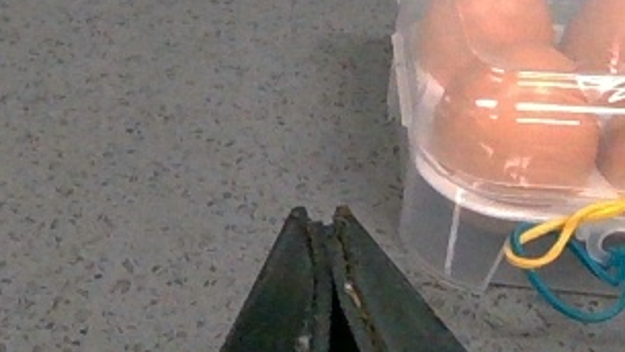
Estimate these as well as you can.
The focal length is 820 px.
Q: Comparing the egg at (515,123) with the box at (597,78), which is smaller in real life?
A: The egg
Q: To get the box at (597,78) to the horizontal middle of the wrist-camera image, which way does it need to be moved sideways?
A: Left
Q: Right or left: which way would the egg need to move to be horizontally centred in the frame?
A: Left
